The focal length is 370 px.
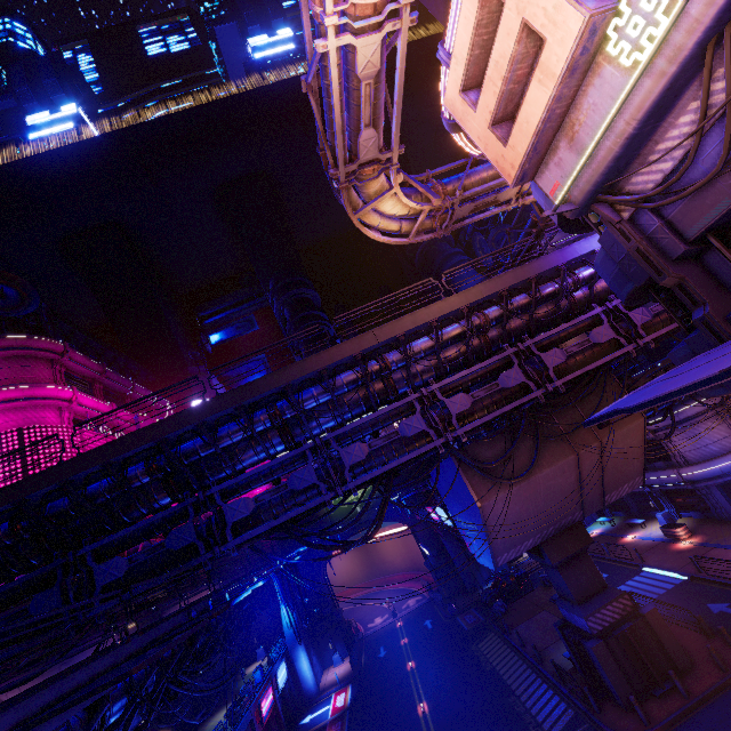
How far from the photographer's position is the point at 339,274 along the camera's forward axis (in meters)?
78.6

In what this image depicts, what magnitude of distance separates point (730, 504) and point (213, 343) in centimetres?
6960

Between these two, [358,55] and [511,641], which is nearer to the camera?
[358,55]

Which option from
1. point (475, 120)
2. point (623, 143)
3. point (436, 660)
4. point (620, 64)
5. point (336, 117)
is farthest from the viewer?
point (436, 660)

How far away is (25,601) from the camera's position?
2086 centimetres

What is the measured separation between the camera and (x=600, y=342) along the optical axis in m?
16.9

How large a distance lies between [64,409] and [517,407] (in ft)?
113

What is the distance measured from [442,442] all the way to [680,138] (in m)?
11.5

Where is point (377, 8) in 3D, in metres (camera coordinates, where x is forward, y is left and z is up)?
(9.74, -0.32, 9.51)

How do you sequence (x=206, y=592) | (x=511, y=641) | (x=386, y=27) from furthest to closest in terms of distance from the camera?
(x=206, y=592) → (x=511, y=641) → (x=386, y=27)

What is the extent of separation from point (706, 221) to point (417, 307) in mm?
63023

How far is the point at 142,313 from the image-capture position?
200 ft

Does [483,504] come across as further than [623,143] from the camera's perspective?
Yes

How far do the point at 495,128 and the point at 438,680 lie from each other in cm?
3531

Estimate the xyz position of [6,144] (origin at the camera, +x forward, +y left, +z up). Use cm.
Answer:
(6178, 6072, 3736)

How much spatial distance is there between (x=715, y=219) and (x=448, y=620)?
4245 centimetres

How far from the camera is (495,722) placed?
67.8 feet

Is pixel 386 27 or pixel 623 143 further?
pixel 386 27

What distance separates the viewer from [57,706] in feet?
20.2

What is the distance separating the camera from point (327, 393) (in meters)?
15.2

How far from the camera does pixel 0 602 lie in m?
13.6

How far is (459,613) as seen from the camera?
37.8 metres

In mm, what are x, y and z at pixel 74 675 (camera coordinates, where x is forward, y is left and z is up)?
(7281, 5791, -6178)
